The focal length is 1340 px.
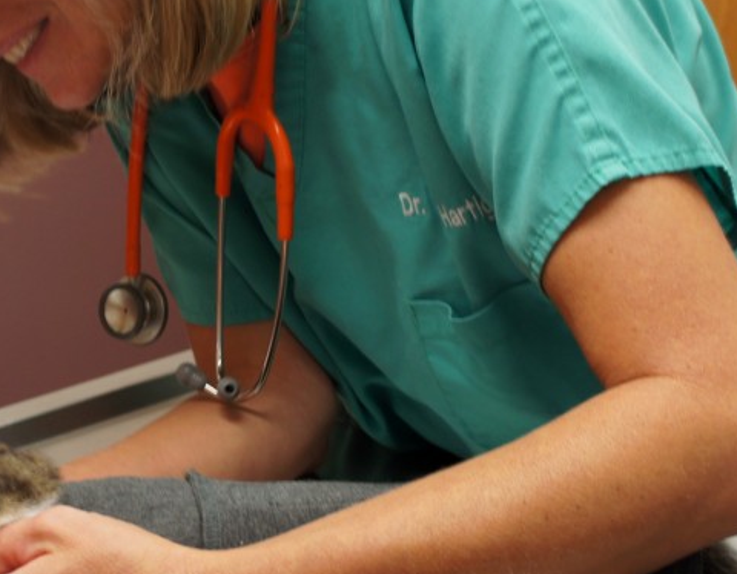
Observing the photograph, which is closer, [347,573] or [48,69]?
[347,573]

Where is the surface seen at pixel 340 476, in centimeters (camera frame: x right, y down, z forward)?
(-2, 15, 107)

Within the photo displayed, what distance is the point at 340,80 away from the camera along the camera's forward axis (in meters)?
0.90

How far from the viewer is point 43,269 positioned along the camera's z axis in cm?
209

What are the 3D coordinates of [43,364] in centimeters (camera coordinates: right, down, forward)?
(-53, 12, 213)

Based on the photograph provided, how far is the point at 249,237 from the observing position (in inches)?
40.7

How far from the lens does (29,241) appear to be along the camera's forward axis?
6.75 feet

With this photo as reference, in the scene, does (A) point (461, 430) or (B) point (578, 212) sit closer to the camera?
(B) point (578, 212)

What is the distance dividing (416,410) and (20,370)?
4.11 ft

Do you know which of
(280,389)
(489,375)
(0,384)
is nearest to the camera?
(489,375)

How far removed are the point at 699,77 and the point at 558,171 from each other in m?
0.25

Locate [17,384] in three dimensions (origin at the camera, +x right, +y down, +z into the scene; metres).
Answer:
(-0.56, 0.16, 2.11)

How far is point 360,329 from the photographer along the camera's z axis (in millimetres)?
958

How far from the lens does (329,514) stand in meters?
0.72

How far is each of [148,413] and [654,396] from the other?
0.60 metres

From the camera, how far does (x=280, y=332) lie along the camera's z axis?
102cm

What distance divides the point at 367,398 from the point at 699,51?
34 centimetres

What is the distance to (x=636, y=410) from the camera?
676 millimetres

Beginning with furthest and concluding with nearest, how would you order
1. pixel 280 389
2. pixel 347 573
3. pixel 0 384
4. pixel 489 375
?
pixel 0 384
pixel 280 389
pixel 489 375
pixel 347 573

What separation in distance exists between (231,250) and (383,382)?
156 mm

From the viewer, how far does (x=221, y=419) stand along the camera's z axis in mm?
1019

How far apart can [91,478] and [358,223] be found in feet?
0.83

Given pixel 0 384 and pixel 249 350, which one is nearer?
pixel 249 350
